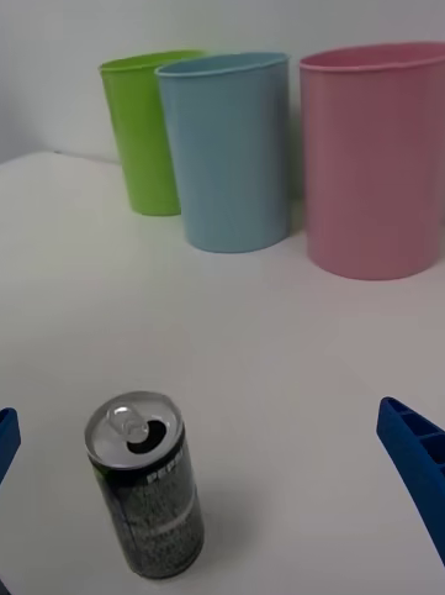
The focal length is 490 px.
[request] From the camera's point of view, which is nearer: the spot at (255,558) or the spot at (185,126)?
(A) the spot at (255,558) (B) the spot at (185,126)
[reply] A
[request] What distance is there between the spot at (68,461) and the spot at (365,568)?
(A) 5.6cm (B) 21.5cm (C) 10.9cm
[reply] B
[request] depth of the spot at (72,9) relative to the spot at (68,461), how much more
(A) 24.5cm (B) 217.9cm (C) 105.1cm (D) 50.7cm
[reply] D
